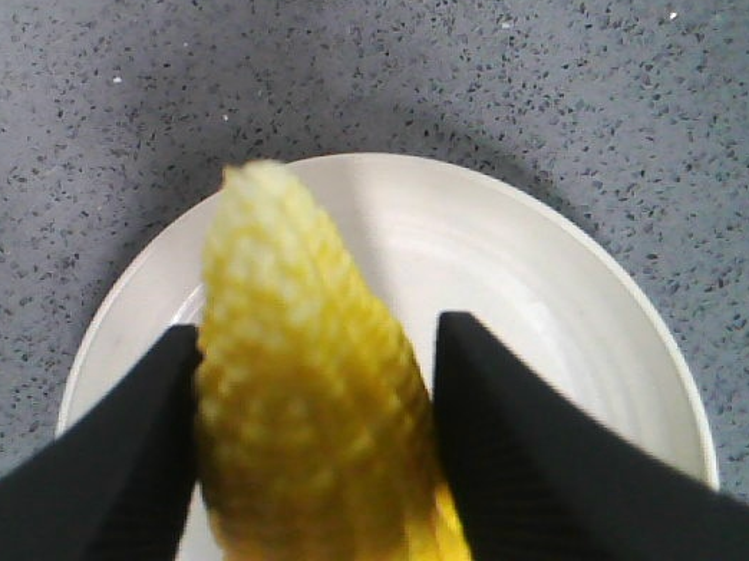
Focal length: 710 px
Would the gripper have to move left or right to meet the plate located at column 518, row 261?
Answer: right
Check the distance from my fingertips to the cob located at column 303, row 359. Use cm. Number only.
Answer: 2.4
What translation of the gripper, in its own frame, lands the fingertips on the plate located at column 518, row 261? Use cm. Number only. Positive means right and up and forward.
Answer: 6.6, -3.4, 10.0
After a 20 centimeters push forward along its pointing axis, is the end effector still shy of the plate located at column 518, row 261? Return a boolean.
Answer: False
